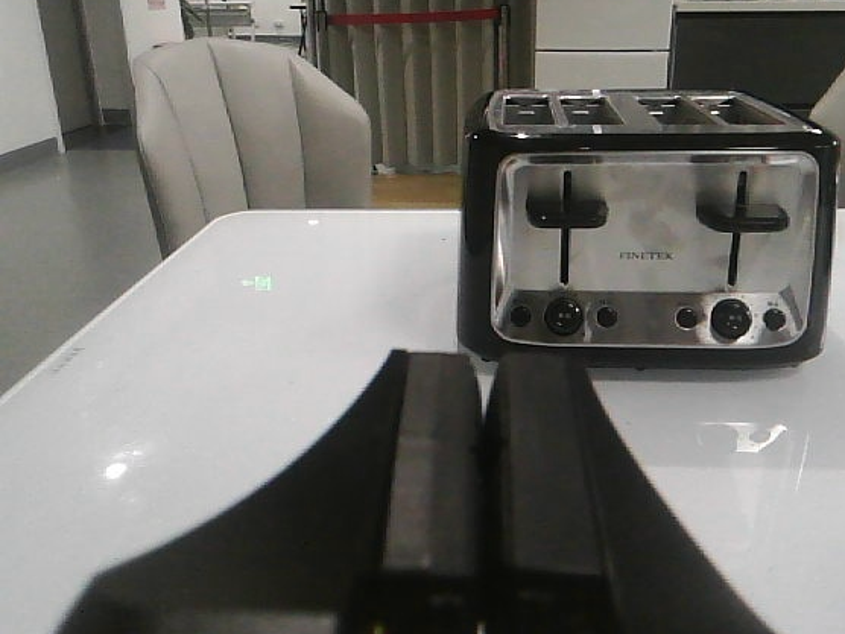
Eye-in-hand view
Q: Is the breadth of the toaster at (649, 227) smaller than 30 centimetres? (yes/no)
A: yes
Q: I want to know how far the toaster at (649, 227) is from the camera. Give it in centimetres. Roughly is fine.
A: ~50 centimetres
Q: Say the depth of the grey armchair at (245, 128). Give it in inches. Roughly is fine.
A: ~60 inches
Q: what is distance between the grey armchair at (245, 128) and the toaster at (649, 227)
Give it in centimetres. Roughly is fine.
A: ~121 centimetres
